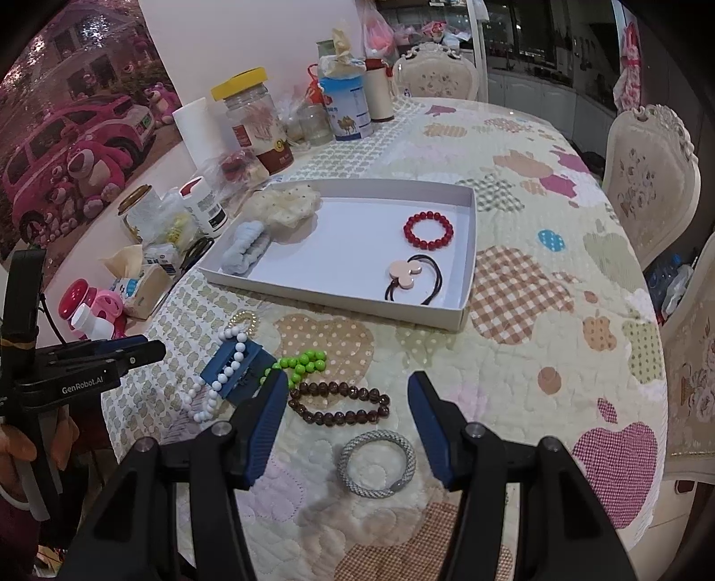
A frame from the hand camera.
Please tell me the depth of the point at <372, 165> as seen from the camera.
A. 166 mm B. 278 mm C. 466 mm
C. 466 mm
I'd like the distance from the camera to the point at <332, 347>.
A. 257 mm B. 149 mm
A. 257 mm
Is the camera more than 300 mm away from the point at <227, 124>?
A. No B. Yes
B. Yes
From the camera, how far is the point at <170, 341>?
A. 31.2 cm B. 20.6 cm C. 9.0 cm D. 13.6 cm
A. 31.2 cm
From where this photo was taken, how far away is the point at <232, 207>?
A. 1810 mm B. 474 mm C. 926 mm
B. 474 mm
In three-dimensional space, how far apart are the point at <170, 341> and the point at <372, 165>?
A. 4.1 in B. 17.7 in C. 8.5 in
B. 17.7 in
